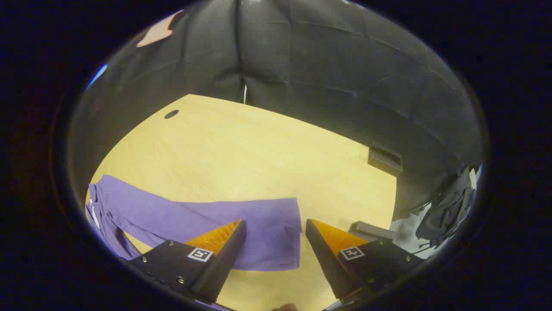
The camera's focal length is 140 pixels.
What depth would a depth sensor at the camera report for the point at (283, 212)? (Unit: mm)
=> 139 mm
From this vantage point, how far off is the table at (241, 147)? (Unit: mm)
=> 202 mm
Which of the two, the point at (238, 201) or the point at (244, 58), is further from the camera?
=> the point at (244, 58)
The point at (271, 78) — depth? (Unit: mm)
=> 441 mm
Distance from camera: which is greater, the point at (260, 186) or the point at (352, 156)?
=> the point at (352, 156)
